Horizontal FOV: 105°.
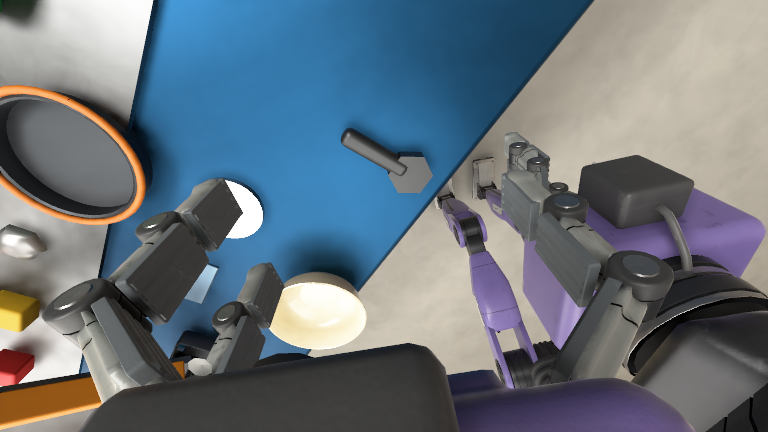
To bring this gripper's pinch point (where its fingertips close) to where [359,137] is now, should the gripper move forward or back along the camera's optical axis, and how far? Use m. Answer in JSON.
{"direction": "forward", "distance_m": 0.183}

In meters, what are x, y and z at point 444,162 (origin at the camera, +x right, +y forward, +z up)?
(0.078, 0.381, 0.069)

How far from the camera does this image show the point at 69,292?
8.2 cm

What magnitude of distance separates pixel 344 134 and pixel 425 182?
11.5cm

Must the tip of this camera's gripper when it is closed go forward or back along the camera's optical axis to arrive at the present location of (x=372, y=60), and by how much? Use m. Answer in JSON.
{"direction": "forward", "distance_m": 0.160}

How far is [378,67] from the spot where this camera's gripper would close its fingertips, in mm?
228

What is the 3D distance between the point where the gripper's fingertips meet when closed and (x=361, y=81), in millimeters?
225

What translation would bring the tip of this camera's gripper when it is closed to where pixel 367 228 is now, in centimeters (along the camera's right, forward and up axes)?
(-2.0, 27.4, -1.9)

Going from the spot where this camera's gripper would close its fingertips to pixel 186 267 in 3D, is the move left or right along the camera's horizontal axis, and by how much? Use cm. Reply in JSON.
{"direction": "left", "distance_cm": 6.6}

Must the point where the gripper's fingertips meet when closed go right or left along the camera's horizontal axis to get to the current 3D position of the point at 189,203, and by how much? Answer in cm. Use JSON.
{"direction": "left", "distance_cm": 7.4}

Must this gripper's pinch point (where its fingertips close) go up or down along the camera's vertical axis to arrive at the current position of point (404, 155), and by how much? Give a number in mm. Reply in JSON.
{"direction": "up", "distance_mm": 72}

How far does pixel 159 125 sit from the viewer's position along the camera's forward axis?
0.337 metres

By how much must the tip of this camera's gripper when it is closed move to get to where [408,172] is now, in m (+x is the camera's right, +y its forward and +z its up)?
(0.034, 0.209, 0.053)

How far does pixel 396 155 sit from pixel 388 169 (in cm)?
1.9

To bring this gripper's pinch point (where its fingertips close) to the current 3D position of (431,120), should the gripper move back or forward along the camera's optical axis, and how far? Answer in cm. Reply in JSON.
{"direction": "forward", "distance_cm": 19.7}

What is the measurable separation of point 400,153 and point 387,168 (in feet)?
0.081

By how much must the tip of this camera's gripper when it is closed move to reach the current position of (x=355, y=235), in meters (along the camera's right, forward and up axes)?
(-0.038, 0.280, -0.029)

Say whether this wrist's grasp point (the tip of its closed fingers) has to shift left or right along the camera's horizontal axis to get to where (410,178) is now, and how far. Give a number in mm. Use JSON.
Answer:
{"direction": "right", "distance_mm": 37}

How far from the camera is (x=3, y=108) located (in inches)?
11.87

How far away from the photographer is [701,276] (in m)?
0.127
